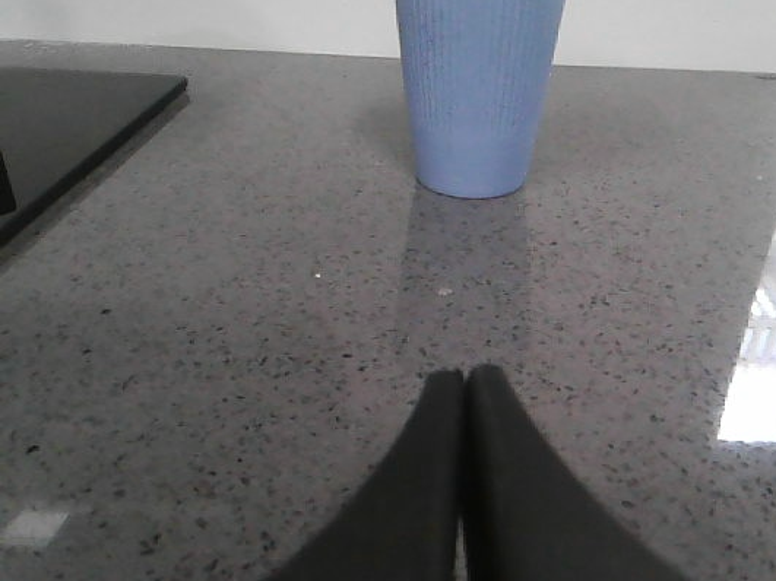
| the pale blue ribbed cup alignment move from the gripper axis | right: 0.2 inches, up: 1.1 inches |
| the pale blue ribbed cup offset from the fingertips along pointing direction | 8.0 inches |
